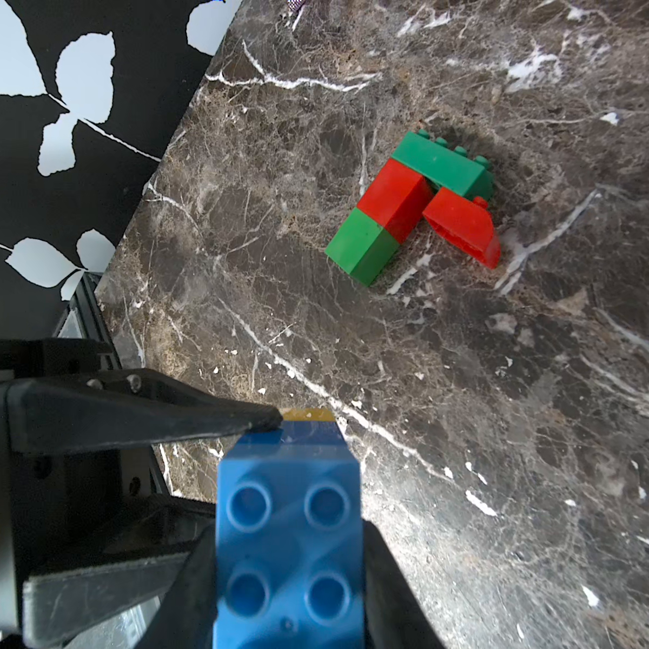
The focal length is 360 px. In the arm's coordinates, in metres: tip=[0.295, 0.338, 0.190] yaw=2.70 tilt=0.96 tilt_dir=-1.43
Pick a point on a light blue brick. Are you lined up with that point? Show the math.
Light blue brick: at (290, 562)
Where the gripper would land, going straight down: (285, 541)
Error right in the picture ≈ 0.012 m
Error up in the picture ≈ 0.000 m
Picture right, in the arm's axes = (cos(yaw), sin(yaw)) = (cos(2.70), sin(2.70)) = (-0.904, 0.427)
Picture up, in the arm's axes = (-sin(yaw), cos(yaw)) = (-0.427, -0.904)
Move = error right × picture right + error up × picture up = 0.012 × (-0.904, 0.427) + 0.000 × (-0.427, -0.904) = (-0.011, 0.005) m
Target = tip + move = (0.295, 0.338) + (-0.011, 0.005) = (0.284, 0.343) m
Distance to move = √((-0.011)² + 0.005²) = 0.012 m
Lined up (within 0.02 m)? 0.012 < 0.02, so yes
